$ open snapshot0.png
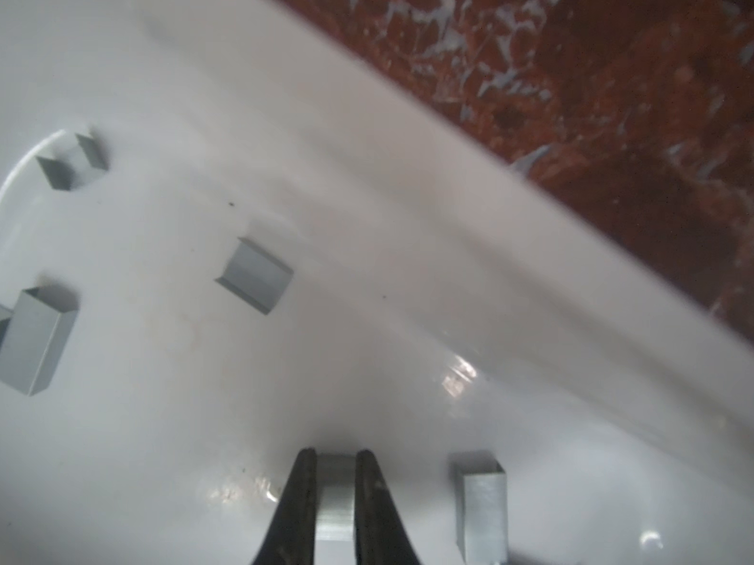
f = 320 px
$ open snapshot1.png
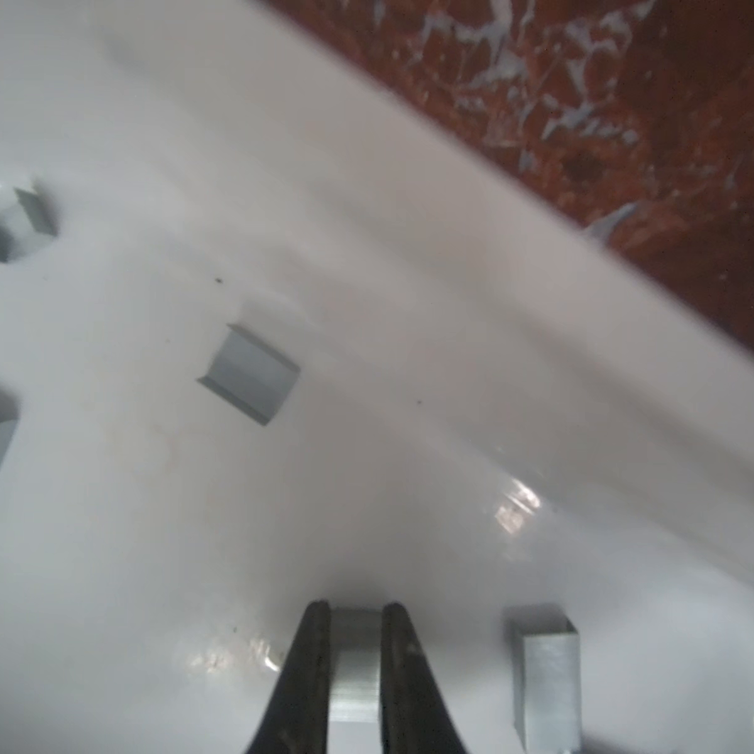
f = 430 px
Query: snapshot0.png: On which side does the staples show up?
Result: Left
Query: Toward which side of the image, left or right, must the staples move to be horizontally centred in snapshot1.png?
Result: Right
